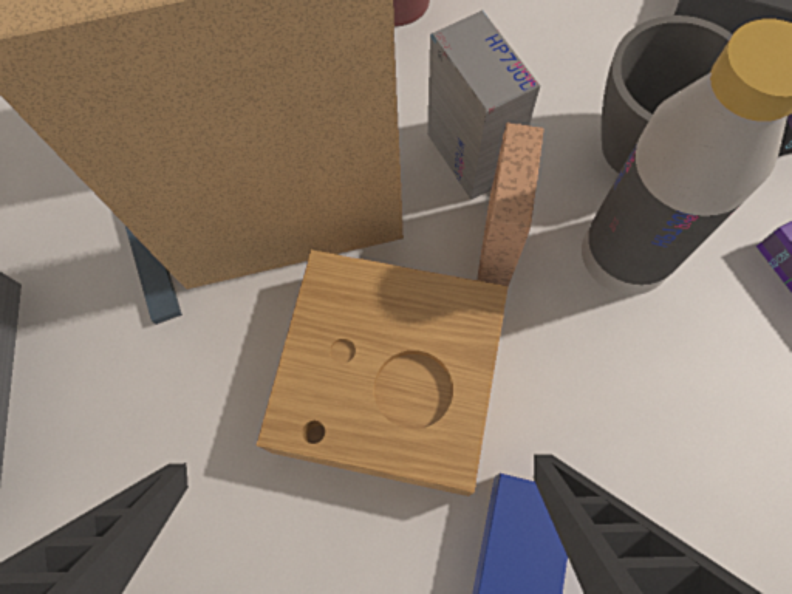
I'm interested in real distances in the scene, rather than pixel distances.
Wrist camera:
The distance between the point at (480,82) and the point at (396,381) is 14cm.
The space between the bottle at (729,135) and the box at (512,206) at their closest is 4cm.
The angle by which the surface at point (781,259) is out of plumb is 0°.
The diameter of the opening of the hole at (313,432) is 1cm.
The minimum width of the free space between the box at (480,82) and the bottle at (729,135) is 5cm.
